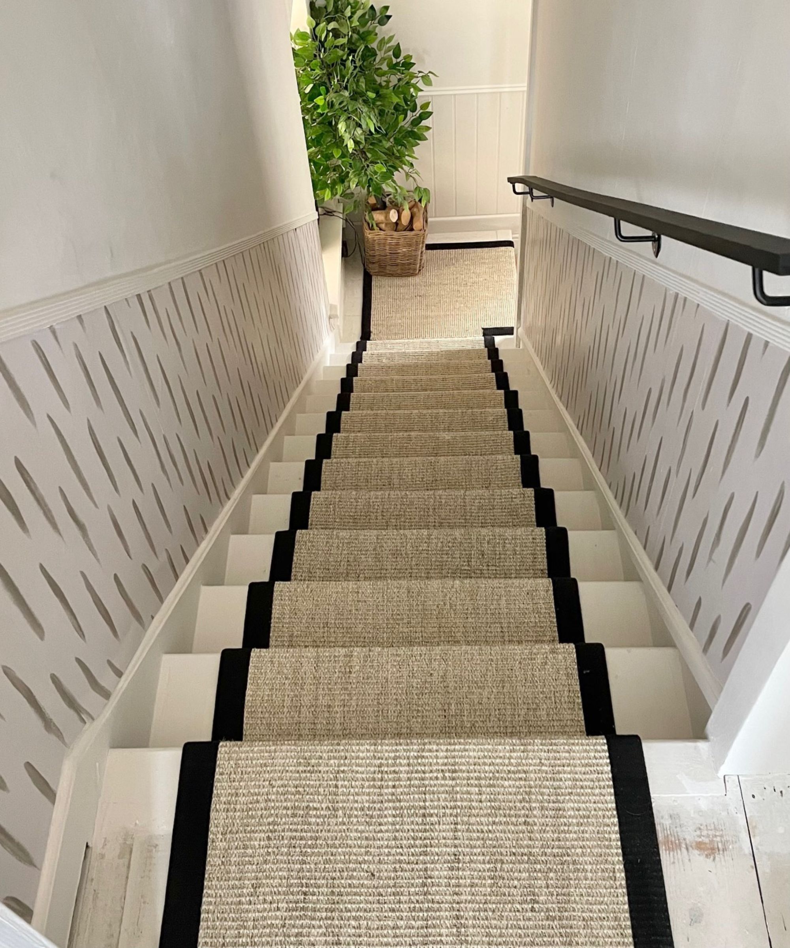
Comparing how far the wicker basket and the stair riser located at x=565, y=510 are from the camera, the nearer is the stair riser.
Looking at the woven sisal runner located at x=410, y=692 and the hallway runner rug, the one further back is the hallway runner rug.
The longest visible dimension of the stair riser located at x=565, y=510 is 2.5 feet.
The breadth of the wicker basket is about 0.9 feet.
